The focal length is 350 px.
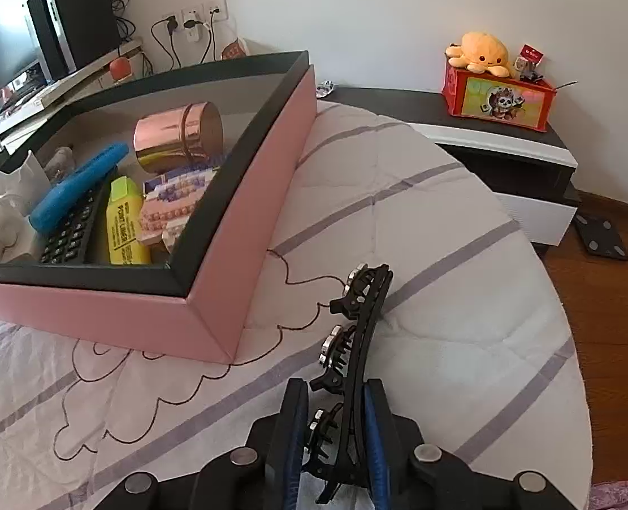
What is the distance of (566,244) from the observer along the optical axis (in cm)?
108.3

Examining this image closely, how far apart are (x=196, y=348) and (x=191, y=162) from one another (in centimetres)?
14.0

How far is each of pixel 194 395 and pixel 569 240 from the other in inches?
56.25

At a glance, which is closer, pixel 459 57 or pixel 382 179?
pixel 382 179

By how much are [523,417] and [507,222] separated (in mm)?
113

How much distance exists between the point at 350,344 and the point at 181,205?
10.5 cm

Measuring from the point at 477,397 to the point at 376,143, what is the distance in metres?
0.181

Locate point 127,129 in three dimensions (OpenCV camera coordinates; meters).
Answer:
(-0.196, -0.139, 0.314)

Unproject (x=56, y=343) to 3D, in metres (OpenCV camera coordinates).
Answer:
(-0.145, 0.043, 0.151)

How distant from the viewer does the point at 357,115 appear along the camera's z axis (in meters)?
0.269

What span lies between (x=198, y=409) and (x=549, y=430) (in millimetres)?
138

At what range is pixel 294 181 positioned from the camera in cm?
21.2

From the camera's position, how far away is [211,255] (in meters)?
0.118

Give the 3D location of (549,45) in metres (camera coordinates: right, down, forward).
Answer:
(0.773, -0.760, 0.828)

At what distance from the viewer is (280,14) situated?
96.7cm

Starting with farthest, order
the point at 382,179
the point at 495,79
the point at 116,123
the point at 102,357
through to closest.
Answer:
the point at 495,79, the point at 116,123, the point at 382,179, the point at 102,357

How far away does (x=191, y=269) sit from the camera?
108 mm

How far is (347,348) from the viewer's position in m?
0.125

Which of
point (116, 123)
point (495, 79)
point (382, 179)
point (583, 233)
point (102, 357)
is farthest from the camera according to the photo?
point (583, 233)

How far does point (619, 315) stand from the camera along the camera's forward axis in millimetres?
850

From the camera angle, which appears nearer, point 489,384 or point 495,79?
point 489,384

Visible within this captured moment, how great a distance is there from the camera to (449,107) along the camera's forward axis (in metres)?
0.973

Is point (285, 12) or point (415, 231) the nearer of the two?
point (415, 231)
